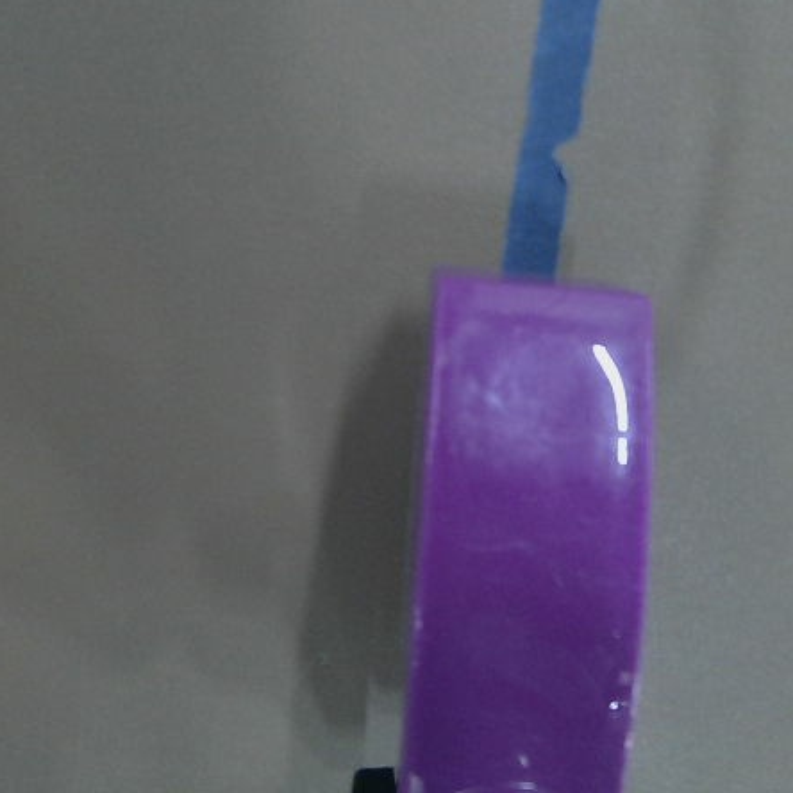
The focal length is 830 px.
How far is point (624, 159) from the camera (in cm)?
14.5
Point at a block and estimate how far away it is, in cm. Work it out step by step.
Position in the image: (534, 545)
Endpoints: (419, 533), (647, 549)
Apparent size = sqrt((647 - 419)^2 + (549 - 533)^2) = 229 px
Actual size: about 3.2 cm
Depth = focal length * actual size / apparent size = 830 * 3.2 / 229 = 11.6 cm
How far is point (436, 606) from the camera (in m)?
0.12
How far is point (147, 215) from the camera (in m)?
0.14
